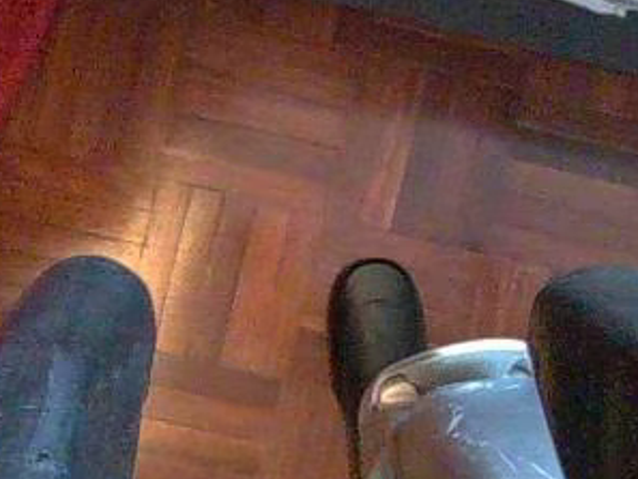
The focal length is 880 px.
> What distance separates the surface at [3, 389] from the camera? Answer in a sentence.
Along the camera's viewing axis, the surface at [3, 389] is 2.7 in out.
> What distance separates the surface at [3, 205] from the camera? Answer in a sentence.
Along the camera's viewing axis, the surface at [3, 205] is 25.0 in out.
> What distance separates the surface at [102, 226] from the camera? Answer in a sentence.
Along the camera's viewing axis, the surface at [102, 226] is 25.2 in out.
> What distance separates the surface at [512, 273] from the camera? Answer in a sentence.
Along the camera's viewing axis, the surface at [512, 273] is 25.7 in out.
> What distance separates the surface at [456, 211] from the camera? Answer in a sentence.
Along the camera's viewing axis, the surface at [456, 211] is 25.6 in out.
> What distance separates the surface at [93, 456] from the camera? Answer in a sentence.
Along the camera's viewing axis, the surface at [93, 456] is 2.7 in out.
